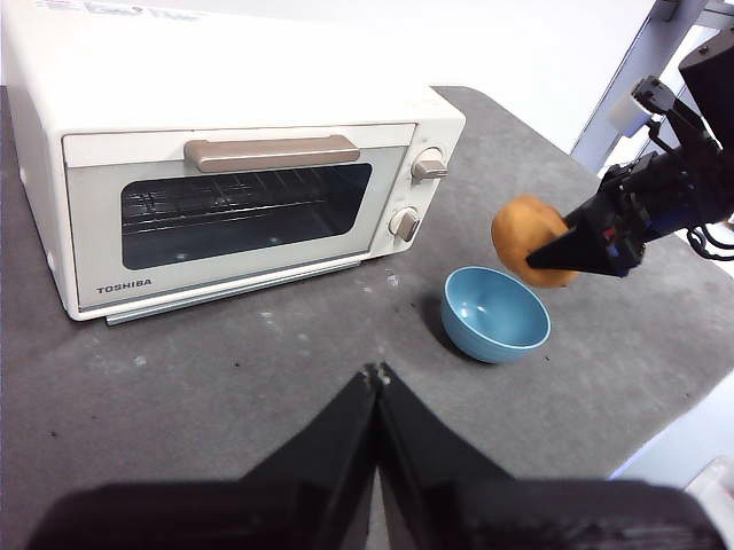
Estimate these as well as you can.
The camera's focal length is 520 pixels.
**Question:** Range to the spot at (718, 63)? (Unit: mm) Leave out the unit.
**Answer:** 341

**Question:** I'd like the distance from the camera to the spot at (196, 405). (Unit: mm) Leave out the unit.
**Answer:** 434

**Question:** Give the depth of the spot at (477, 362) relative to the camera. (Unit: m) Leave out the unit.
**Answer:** 0.568

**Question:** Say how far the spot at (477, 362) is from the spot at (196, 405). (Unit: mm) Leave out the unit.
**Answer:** 292

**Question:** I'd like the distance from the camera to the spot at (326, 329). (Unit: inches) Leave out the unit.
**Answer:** 21.1

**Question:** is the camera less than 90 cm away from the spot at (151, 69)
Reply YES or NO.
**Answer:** YES

